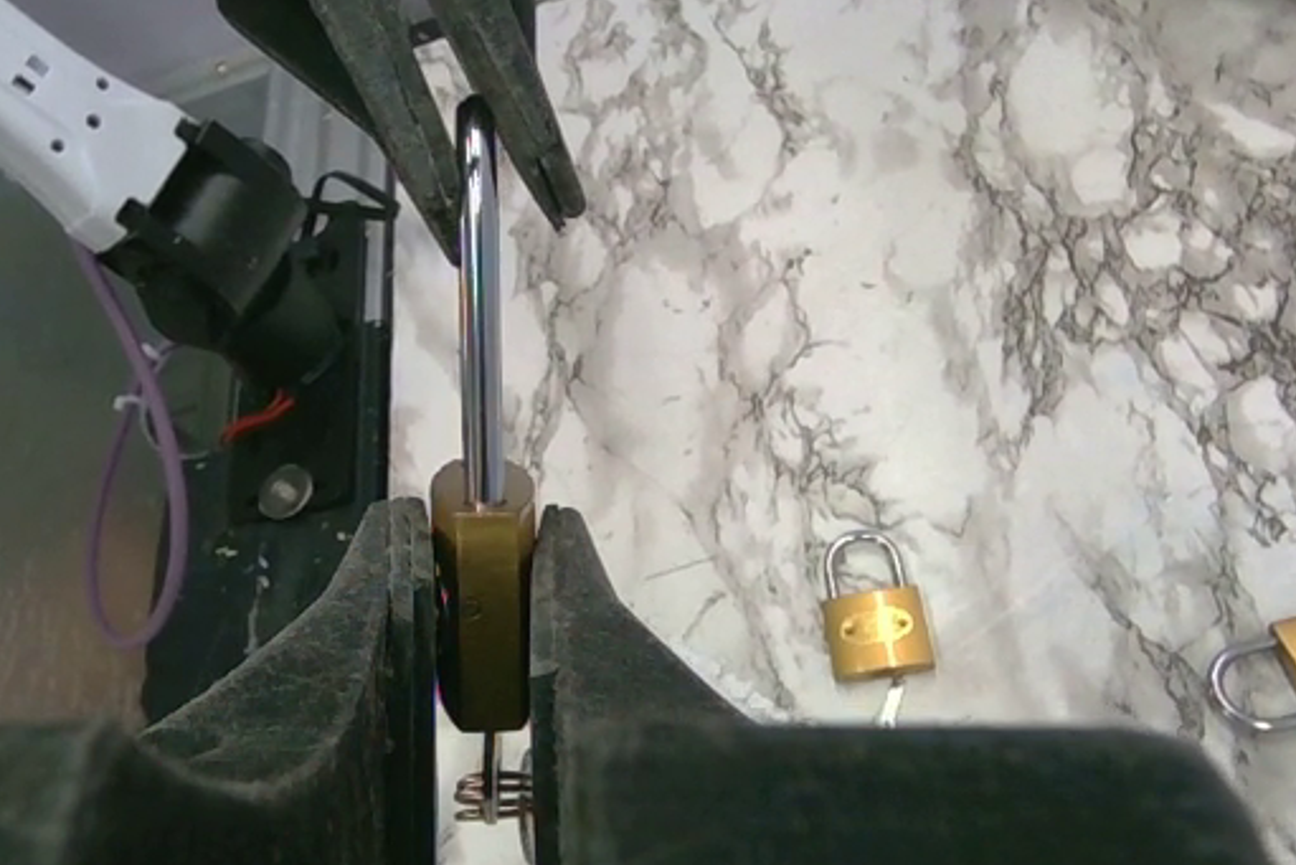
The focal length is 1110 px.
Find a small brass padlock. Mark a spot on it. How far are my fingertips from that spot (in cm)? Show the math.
Where the fingertips would meet: at (494, 527), depth ≈ 14.9 cm
Small brass padlock: at (873, 620), depth ≈ 41.3 cm
Forward = object depth - fingertip depth = 41.3 - 14.9 = 26.4 cm
Right of the fingertips ≈ 13.3 cm
Down from the fingertips ≈ 6.9 cm
Straight-line distance = sqrt(forward^2 + right^2 + down^2) = sqrt(26.4^2 + 13.3^2 + 6.9^2) = 30.4 cm
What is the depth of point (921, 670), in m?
0.407
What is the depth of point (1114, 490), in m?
0.418
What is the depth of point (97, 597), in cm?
56.7
